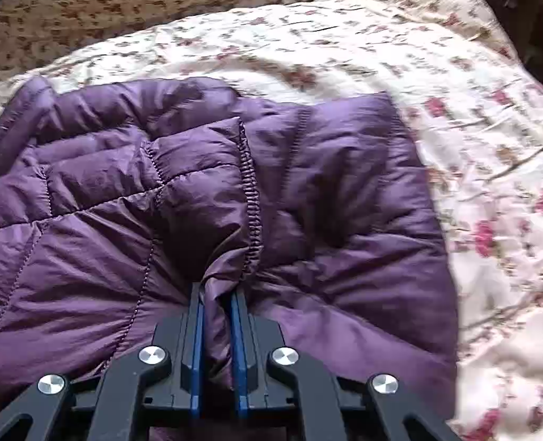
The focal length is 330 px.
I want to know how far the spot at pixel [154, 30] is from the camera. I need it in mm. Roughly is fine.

434 millimetres.

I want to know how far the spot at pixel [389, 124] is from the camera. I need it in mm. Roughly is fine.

159 millimetres.

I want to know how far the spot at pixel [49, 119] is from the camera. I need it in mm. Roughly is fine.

169 millimetres.

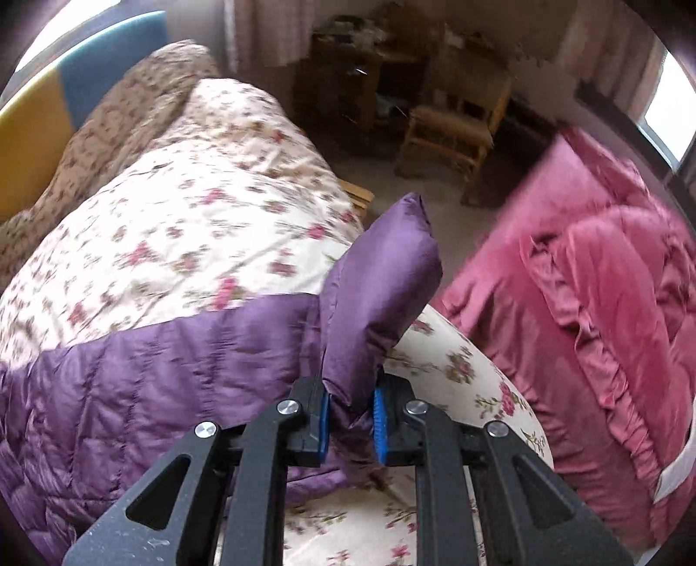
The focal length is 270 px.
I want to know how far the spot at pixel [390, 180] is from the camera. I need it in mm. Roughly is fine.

1150 millimetres.

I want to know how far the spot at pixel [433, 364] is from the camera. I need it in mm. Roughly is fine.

187 millimetres.

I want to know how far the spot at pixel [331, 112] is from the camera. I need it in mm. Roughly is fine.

1132 millimetres.

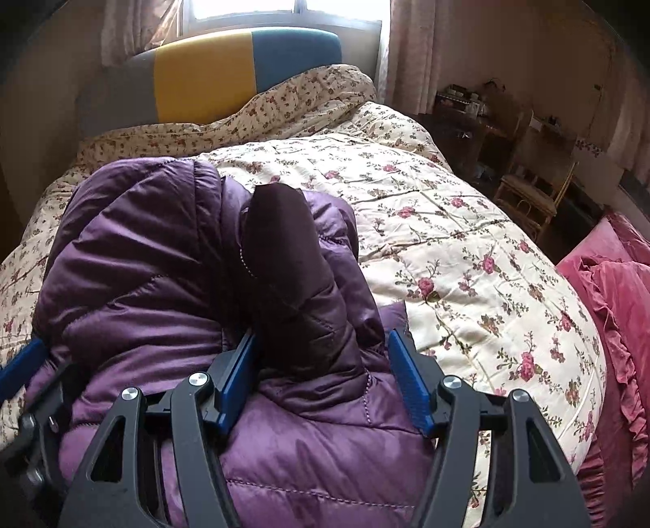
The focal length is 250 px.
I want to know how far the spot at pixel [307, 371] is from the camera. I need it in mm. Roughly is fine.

105 millimetres.

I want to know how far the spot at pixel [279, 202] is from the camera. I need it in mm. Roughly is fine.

96 millimetres.

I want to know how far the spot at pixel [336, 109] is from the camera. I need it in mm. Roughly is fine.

788 millimetres.

